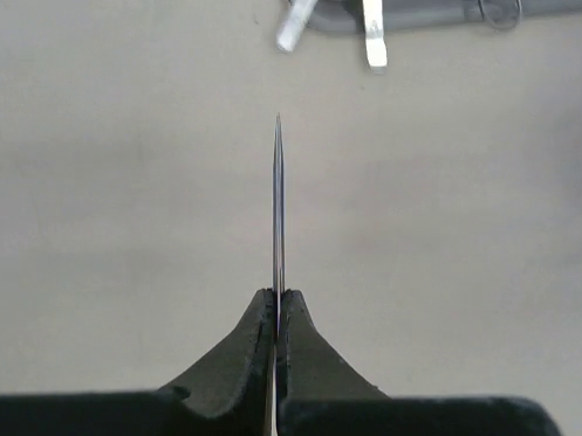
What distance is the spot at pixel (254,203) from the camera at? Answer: About 27.8 cm.
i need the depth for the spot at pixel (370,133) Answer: It's about 27.6 cm away.
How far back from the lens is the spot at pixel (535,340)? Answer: 31.9 cm, roughly.
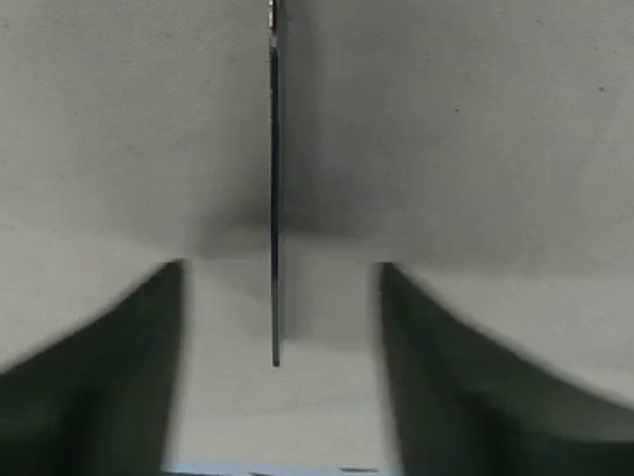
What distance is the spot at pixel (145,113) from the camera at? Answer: About 13.1 cm.
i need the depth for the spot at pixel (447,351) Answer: It's about 9.6 cm away.
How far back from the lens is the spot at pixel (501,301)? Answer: 16.9 cm, roughly.
